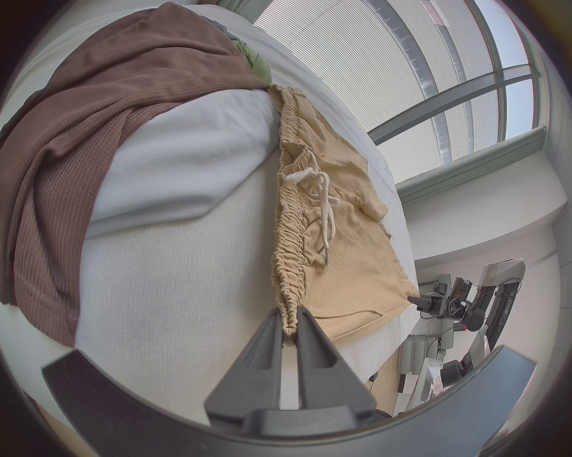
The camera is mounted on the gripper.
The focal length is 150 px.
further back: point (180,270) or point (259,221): Point (259,221)
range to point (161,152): 8.2 centimeters
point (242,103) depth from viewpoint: 14.0 centimeters
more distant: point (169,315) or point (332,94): Point (332,94)
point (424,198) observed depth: 154.6 centimeters
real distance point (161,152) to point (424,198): 240.3 centimeters
